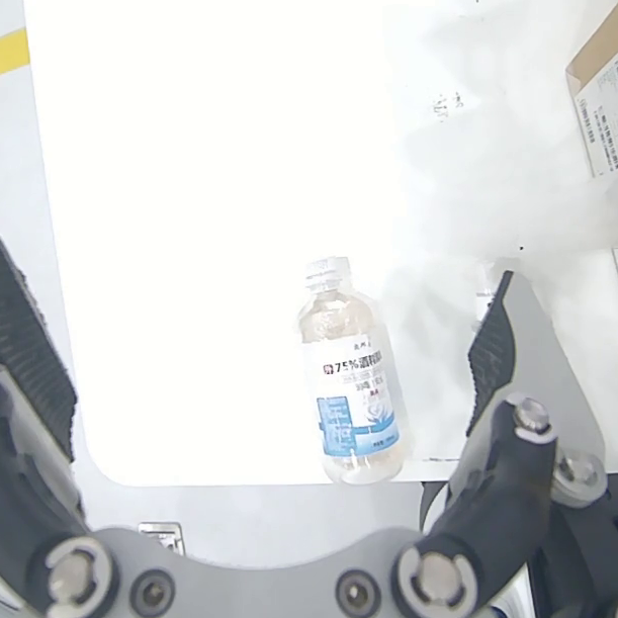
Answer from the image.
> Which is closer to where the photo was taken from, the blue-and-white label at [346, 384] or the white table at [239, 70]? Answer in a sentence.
Of the blue-and-white label at [346, 384] and the white table at [239, 70], the shallower in depth is the blue-and-white label.
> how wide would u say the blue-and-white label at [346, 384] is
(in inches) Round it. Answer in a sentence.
The breadth of the blue-and-white label at [346, 384] is about 2 inches.
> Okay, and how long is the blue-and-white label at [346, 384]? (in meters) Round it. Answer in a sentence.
The longest side of the blue-and-white label at [346, 384] is approximately 0.09 meters.
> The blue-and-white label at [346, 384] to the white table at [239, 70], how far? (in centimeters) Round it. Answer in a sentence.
The distance of the blue-and-white label at [346, 384] from the white table at [239, 70] is about 30 centimeters.
